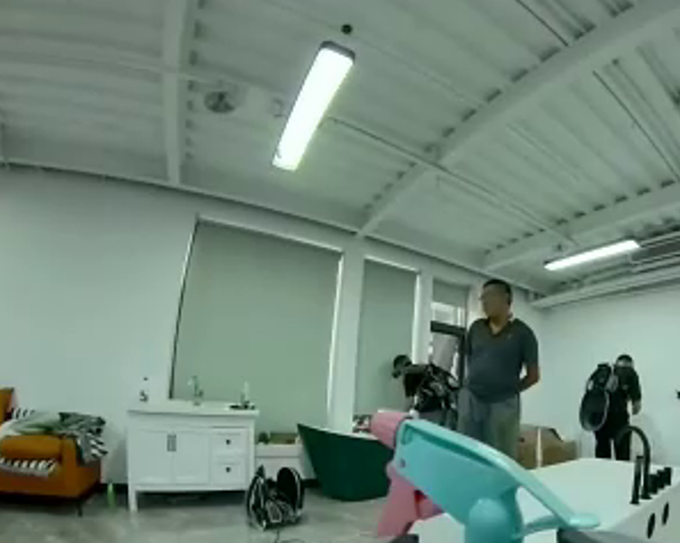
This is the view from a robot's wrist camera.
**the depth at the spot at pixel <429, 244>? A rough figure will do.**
~4.3 m

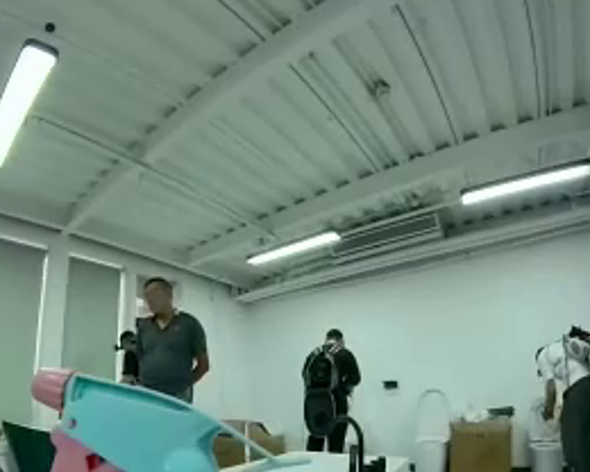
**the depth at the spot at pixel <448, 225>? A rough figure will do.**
~4.6 m

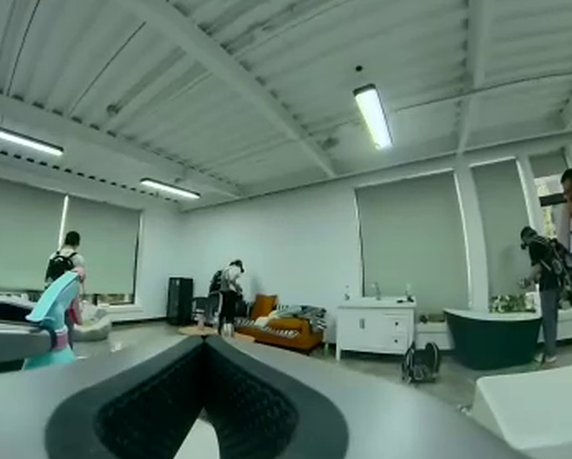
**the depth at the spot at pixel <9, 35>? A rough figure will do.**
~0.8 m

